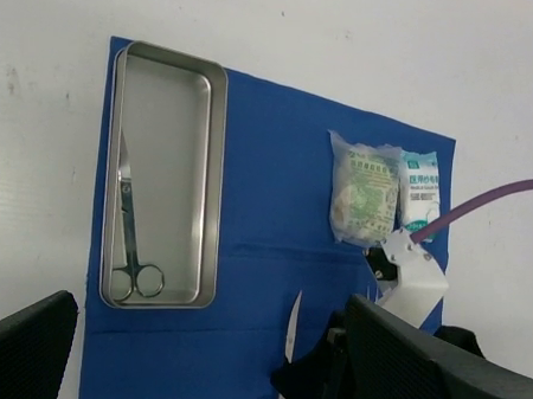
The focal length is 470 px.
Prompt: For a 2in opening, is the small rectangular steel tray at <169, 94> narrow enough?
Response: no

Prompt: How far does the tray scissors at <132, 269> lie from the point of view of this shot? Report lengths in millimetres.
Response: 373mm

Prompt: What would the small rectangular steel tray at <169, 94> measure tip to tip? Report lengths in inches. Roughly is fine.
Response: 8in

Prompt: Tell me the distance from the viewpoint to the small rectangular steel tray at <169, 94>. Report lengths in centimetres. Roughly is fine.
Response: 39cm

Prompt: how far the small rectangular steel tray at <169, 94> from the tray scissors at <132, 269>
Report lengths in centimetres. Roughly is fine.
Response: 15cm

